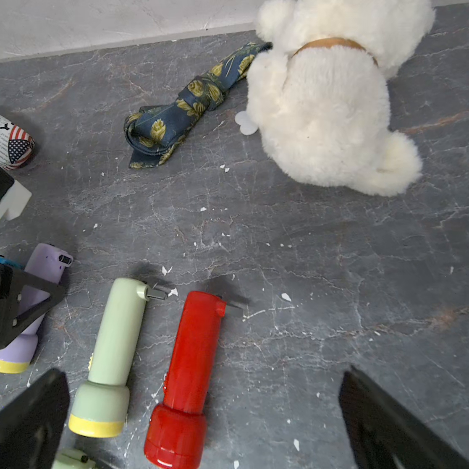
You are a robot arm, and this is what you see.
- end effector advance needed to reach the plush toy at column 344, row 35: 21 centimeters
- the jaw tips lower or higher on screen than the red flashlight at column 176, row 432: Higher
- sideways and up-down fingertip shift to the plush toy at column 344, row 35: Right by 11 centimeters and up by 11 centimeters
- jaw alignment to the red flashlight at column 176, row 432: Left by 2 centimeters and down by 13 centimeters
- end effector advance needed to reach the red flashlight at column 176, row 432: 6 centimeters
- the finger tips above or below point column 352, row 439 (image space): Above
